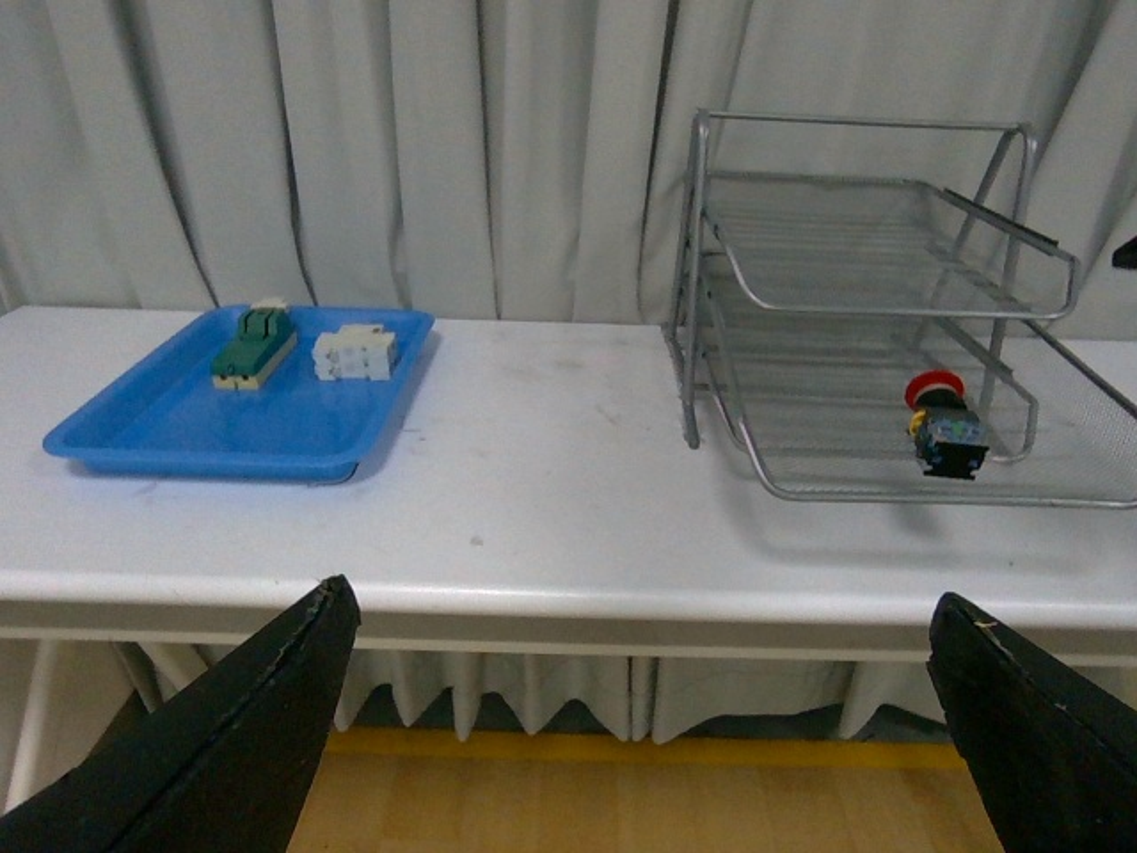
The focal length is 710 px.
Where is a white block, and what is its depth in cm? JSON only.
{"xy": [350, 352], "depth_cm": 69.7}
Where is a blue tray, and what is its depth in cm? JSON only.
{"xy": [196, 429], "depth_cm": 62.6}
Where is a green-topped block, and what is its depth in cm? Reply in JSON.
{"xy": [256, 343], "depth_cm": 70.9}
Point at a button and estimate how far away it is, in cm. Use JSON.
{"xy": [940, 429], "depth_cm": 43.9}
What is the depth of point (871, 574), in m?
0.486
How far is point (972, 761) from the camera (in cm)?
9.0
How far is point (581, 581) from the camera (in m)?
0.470
